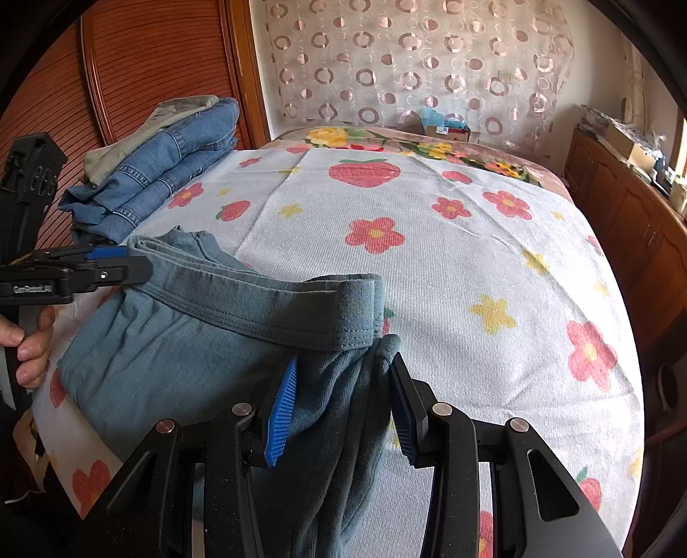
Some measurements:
- Tell me how far into the scene the spot at pixel (409, 210) sits, measured from the camera.
- 21.7 centimeters
- Tell me how far into the scene the pants near (180, 344) sits, measured from the camera.
- 13.6 centimeters
- Tell me how far into the scene the cardboard box near (447, 129) sits, measured from the camera.
- 136.1 centimeters
- Tell me how far into the scene the bed near (451, 275) sits, measured from the camera.
- 16.4 centimeters
- Tell me how far into the scene the spot at pixel (514, 387) sits, measured from the camera.
- 11.0 centimeters
